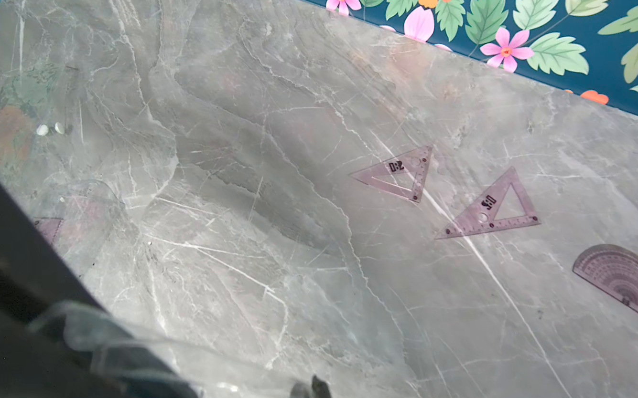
Relative to the camera, is pixel 486,89 farther off than pixel 157,146?
yep
Please report the distance between the lens and pixel 346,111. Answer in a sentence.
Pixel 346,111 has a depth from the camera of 40.3 cm.
Judge whether pixel 553,210 lies more than 22 cm away from the camera.
yep
How far is pixel 121,83 from me, looking through this camera? Answer in a sentence.
The distance between the lens and pixel 121,83 is 39.8 cm.
What's the camera depth reading for pixel 245,212? Answer in a sentence.
The camera sees pixel 245,212 at a depth of 32.8 cm.
For this image, determine the depth of pixel 479,257. Answer in a sentence.
Pixel 479,257 is at a depth of 32.5 cm.
